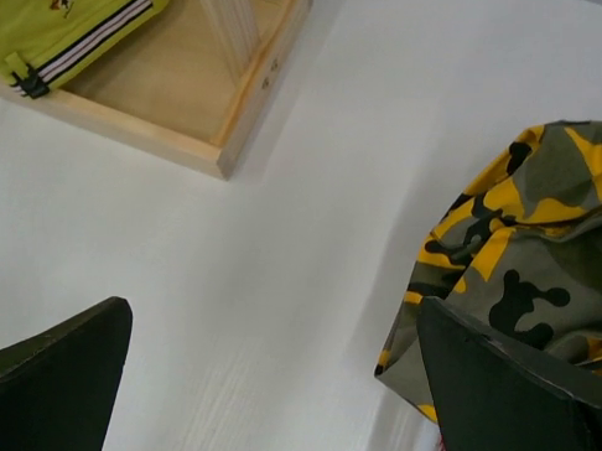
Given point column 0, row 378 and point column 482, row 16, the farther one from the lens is point column 482, row 16.
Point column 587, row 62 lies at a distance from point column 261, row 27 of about 36cm.
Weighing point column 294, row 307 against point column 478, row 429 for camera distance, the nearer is point column 478, row 429.
